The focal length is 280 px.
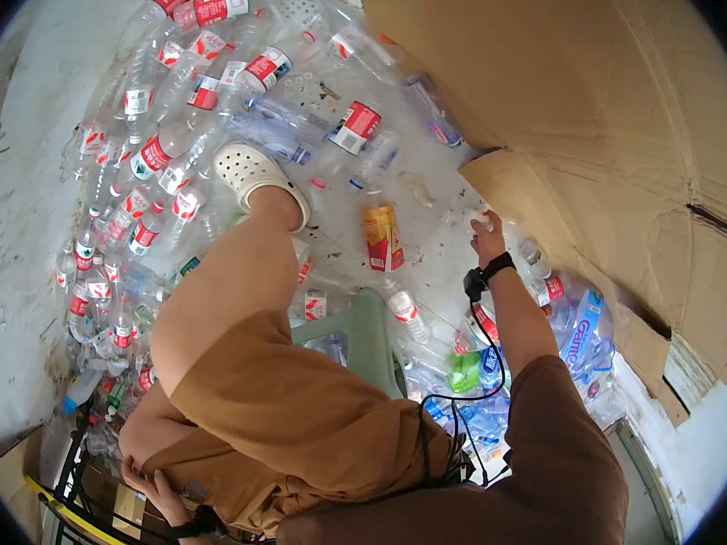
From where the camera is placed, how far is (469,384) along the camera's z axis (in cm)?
84.1

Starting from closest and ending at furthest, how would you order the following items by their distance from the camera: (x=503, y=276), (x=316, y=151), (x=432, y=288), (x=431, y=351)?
(x=503, y=276), (x=316, y=151), (x=432, y=288), (x=431, y=351)

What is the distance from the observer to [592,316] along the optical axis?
570mm

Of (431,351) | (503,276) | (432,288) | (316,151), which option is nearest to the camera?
(503,276)

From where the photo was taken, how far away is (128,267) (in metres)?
0.541

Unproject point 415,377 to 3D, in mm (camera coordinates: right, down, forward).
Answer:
(167, 336, 835)

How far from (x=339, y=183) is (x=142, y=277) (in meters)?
0.565

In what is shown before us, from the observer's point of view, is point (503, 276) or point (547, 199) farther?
point (547, 199)

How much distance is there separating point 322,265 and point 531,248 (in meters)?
0.534

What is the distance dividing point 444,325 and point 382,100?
60.5cm

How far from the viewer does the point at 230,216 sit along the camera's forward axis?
545 mm

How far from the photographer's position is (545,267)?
66.6 cm

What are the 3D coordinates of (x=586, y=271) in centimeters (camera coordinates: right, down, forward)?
(60.4, 0.1, 57.7)

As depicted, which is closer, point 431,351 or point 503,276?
point 503,276

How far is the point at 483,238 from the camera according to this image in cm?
50.1

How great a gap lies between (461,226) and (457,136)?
0.706ft

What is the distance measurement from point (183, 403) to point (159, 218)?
0.521m

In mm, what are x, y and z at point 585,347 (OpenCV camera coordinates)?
(634, 219, 590)

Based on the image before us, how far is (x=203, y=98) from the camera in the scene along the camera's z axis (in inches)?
15.15

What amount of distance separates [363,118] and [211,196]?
0.362 metres

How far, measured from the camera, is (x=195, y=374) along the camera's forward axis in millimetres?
165

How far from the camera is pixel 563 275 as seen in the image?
0.691 m

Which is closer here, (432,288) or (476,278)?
(476,278)
